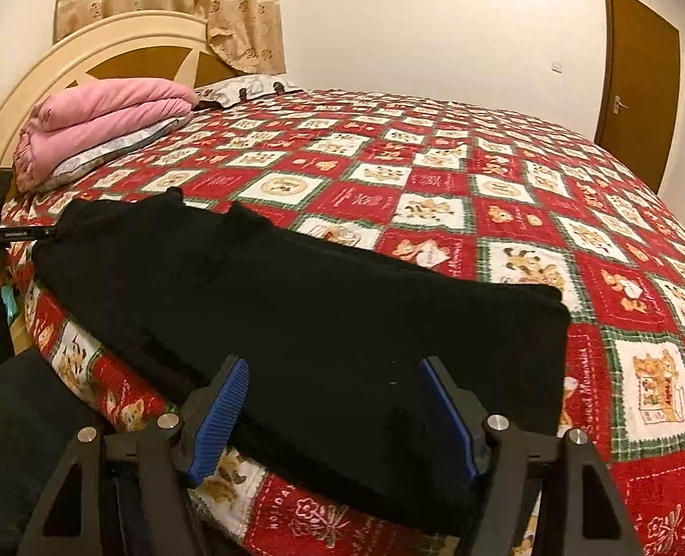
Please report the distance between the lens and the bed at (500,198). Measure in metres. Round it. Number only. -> 0.32
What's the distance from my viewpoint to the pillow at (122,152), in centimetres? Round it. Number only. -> 58
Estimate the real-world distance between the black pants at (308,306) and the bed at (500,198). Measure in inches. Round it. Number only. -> 11
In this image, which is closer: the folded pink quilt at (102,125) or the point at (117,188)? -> point at (117,188)
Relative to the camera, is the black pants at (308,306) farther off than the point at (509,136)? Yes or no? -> No.
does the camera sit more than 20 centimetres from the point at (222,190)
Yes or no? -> Yes.
